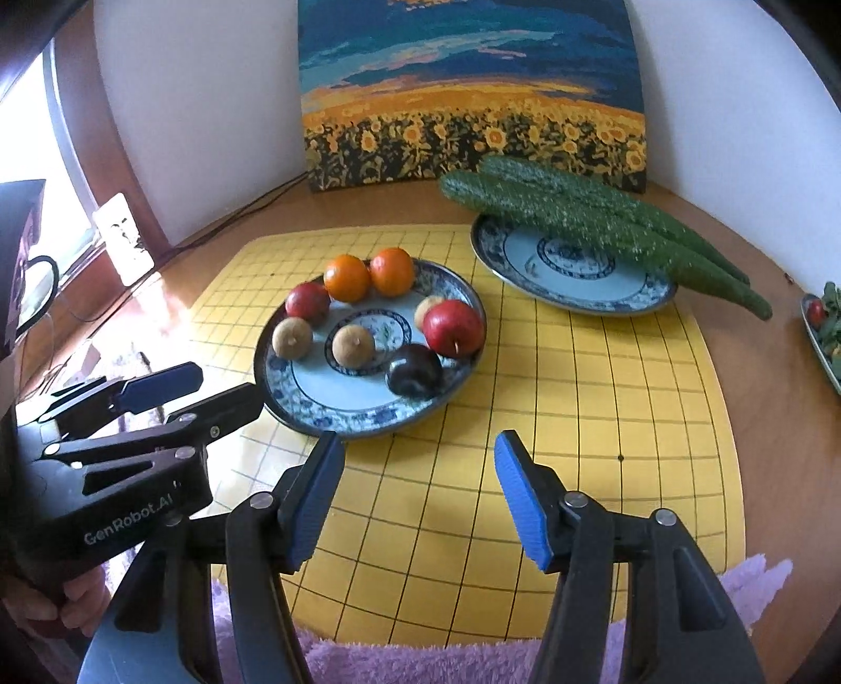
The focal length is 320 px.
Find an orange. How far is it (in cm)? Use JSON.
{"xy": [392, 267], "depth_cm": 20.8}
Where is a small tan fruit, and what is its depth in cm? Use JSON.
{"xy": [293, 333], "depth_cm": 18.5}
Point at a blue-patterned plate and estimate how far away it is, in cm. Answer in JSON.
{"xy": [314, 395], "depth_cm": 18.0}
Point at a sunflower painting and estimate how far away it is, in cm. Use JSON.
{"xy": [413, 89], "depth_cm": 32.5}
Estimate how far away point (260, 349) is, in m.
0.196
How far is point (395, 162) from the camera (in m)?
0.388
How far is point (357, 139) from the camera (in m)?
0.376
